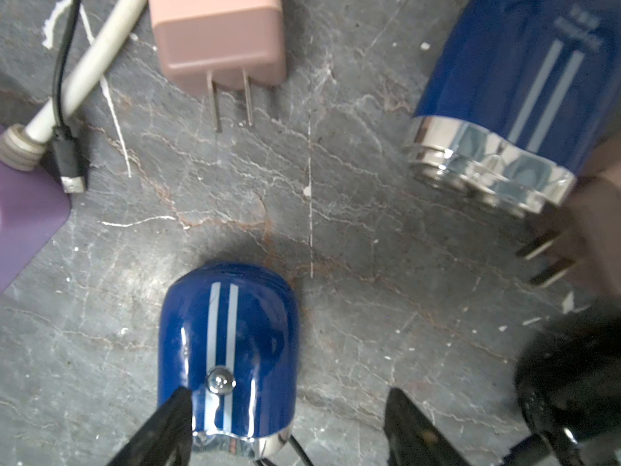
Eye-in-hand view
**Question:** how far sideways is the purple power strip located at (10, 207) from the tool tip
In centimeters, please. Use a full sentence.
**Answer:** The horizontal offset in the image from the tool tip to the purple power strip located at (10, 207) is 10 centimeters to the left.

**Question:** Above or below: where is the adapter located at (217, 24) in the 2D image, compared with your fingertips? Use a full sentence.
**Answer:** In the 2D image, the adapter located at (217, 24) is above the fingertips.

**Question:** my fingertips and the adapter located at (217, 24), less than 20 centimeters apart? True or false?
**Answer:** true

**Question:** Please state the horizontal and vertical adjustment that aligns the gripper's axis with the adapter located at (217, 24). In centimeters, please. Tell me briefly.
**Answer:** It's 2 centimeters to the left and 10 centimeters up.

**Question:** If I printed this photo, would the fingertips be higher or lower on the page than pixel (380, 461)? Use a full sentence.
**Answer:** The fingertips are higher in the photo.

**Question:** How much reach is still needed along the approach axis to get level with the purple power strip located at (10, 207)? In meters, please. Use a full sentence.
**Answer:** The gripper's remaining advance to be level with the purple power strip located at (10, 207) is 0.03 meters.

